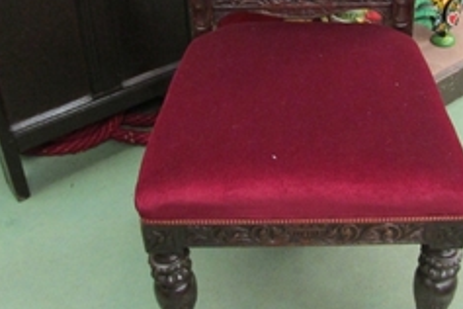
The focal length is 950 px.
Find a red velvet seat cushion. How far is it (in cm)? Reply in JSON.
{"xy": [303, 132], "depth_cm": 149.6}
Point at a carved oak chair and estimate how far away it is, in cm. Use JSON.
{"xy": [282, 40], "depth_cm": 169.4}
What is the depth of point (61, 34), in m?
1.890
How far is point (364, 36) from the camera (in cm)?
170.6
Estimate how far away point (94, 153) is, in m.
2.110
